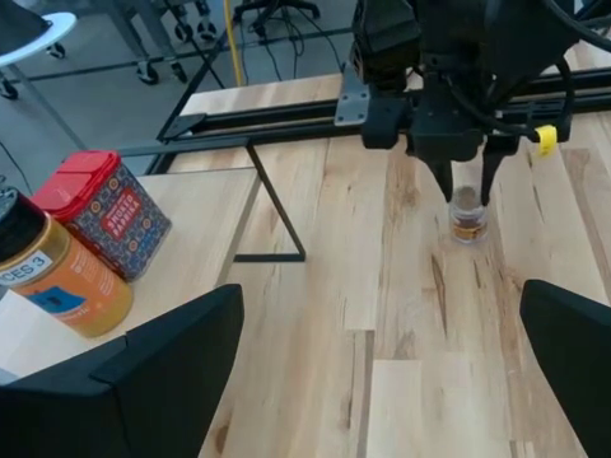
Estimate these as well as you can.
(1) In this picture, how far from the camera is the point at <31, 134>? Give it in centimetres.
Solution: 269.0 centimeters
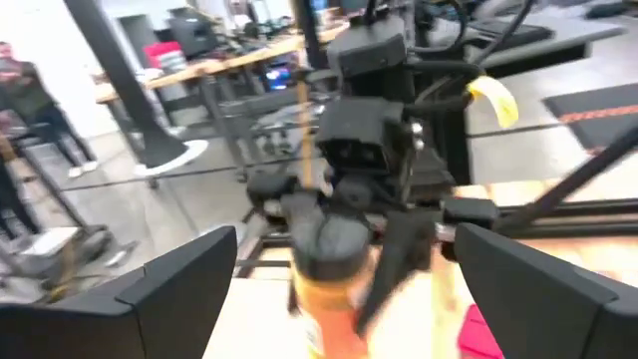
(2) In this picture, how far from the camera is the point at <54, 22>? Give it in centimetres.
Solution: 352.8 centimeters
